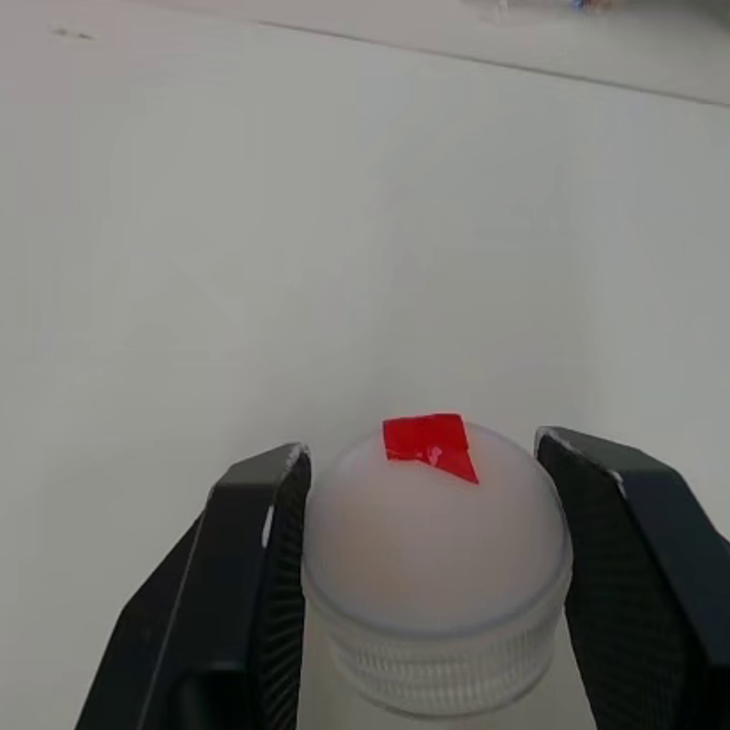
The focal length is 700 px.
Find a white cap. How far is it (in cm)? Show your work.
Position in the image: (435, 548)
Edges: (424, 717), (449, 416)
Apparent size = √((449 − 424)² + (717 − 416)²) = 302 px
Real size ≈ 3.7 cm
Distance = focal length × real size ÷ apparent size = 700 × 3.7 ÷ 302 = 8.6 cm
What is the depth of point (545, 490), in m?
0.087
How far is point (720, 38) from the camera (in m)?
0.239
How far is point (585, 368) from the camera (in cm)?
16.1
